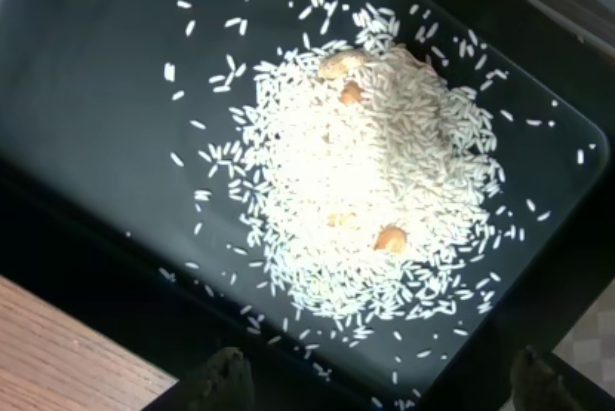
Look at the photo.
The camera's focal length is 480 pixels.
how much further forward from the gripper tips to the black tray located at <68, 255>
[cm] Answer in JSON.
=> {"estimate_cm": 10.2}
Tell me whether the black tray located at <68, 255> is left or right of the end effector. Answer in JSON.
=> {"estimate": "left"}
